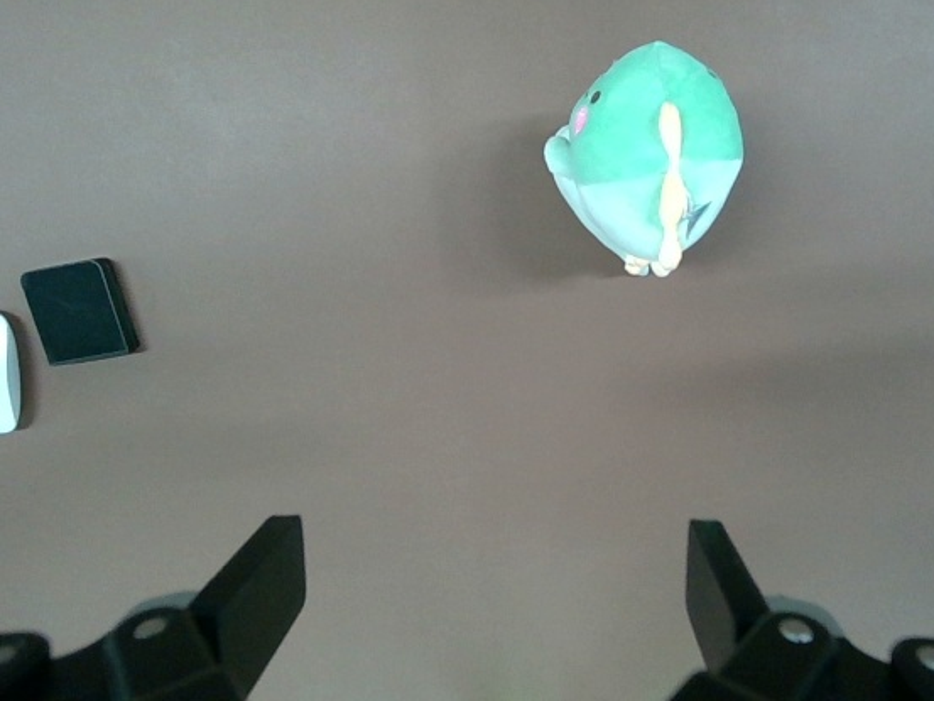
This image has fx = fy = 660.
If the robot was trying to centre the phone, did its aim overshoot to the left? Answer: no
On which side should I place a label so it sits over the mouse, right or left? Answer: left
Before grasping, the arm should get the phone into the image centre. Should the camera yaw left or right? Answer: left
